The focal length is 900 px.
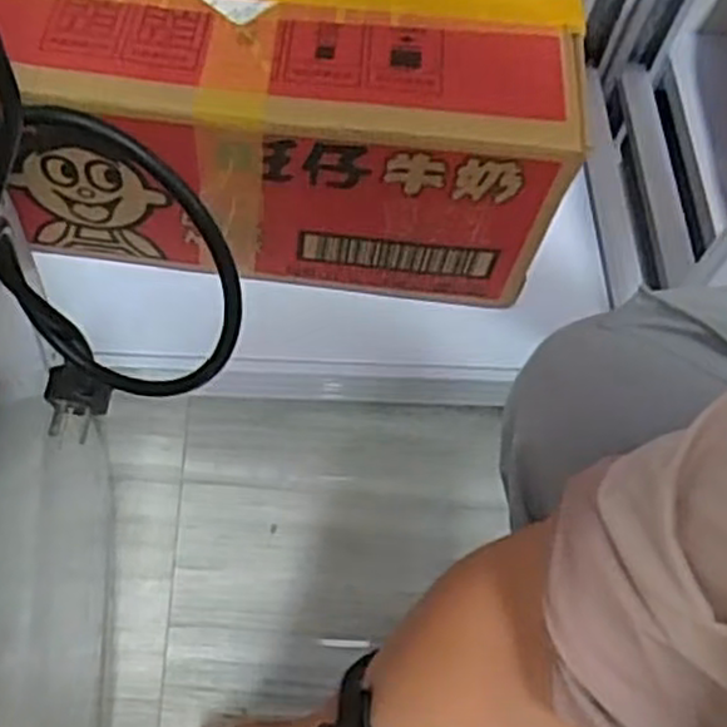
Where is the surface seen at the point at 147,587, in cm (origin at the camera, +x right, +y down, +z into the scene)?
(-18.6, 19.1, 76.6)

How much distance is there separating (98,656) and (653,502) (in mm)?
528

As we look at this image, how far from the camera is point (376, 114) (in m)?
0.581

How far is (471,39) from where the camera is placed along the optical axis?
0.635 m

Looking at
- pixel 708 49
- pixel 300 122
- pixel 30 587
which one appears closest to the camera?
pixel 300 122

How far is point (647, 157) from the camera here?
106.3 cm

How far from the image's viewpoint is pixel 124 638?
0.738 m

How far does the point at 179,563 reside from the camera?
2.536ft

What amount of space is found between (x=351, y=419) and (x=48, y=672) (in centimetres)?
34.3

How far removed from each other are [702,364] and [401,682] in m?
0.222

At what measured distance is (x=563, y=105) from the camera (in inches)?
23.58

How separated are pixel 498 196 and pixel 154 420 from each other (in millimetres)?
392

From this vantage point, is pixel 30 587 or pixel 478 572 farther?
pixel 30 587

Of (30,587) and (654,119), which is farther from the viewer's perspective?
(654,119)

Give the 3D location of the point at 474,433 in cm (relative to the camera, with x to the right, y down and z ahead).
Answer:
(10.2, 6.5, 86.0)

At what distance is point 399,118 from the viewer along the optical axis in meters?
0.583

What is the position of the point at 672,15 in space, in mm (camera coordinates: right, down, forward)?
(298, -338, 896)

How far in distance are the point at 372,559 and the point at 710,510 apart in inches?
19.71

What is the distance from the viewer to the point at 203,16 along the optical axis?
24.75 inches

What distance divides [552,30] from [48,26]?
0.351 metres

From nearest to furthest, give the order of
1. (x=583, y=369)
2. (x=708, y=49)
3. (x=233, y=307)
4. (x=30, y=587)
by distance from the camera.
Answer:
(x=233, y=307)
(x=583, y=369)
(x=30, y=587)
(x=708, y=49)

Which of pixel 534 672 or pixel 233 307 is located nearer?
pixel 233 307

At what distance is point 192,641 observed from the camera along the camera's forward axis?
74.3cm
